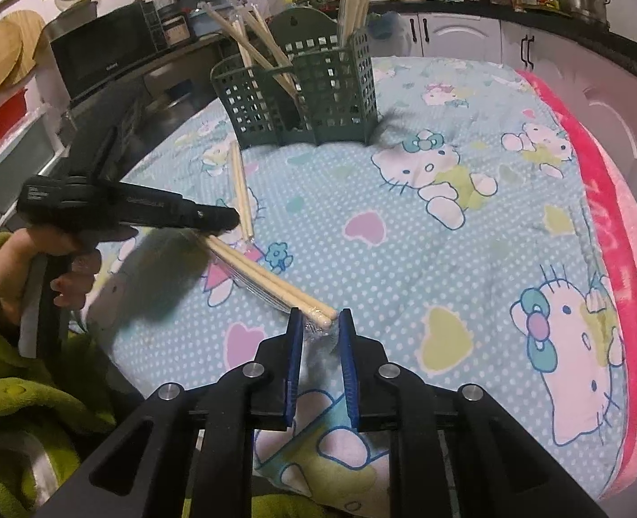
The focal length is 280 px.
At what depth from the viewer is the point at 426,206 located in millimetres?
190

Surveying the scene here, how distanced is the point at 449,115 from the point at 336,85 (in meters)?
0.150

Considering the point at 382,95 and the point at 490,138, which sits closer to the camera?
the point at 490,138

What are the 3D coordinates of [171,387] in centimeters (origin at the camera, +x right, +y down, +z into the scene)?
(-4.2, 3.7, 6.4)

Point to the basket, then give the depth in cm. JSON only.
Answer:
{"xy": [305, 89], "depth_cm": 24.2}

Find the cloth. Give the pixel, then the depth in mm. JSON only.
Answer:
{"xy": [480, 246], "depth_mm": 156}

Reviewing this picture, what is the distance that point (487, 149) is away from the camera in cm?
21.9

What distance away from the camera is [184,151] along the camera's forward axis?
1.288 ft

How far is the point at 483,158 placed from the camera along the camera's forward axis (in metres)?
0.212

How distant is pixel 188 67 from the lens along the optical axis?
115.8cm

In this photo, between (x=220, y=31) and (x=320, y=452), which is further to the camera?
(x=220, y=31)

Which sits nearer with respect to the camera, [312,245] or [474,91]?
[312,245]

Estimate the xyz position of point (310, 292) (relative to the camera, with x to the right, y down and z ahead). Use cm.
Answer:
(-0.5, 2.0, 16.6)

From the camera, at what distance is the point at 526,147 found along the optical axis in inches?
8.21

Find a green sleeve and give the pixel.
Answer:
[14,381]

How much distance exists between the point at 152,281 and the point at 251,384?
0.186 metres

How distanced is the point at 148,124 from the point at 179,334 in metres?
1.115

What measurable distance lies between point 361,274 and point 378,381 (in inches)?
3.79

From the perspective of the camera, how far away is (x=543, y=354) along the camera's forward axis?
10.4 cm

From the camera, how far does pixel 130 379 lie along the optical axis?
149 mm
